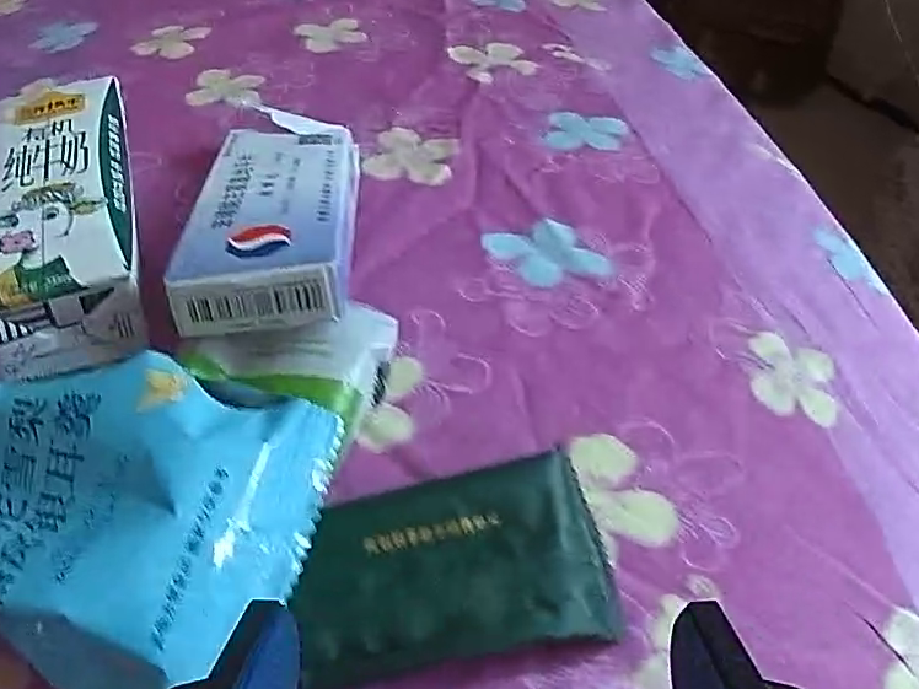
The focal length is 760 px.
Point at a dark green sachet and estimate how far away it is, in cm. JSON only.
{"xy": [463, 570], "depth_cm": 16.5}
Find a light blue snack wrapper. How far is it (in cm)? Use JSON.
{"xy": [76, 515], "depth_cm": 14.0}
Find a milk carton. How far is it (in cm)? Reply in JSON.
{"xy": [58, 226], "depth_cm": 18.4}
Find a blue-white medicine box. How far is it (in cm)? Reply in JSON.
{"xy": [267, 238], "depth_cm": 19.0}
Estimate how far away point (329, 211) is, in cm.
20.3
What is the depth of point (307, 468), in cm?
16.1
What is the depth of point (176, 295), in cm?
17.9
